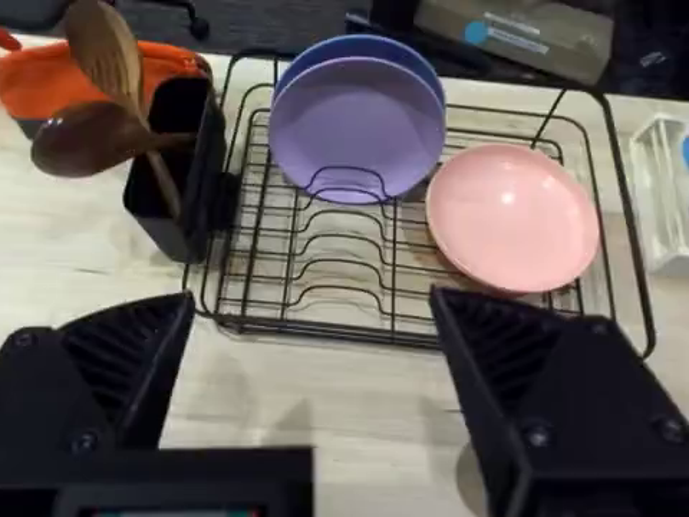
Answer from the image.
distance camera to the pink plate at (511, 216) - 57.6 cm
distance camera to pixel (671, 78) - 192.9 cm
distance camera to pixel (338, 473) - 47.5 cm
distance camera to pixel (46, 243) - 53.4 cm
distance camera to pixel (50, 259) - 52.8 cm
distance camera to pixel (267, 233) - 56.5 cm
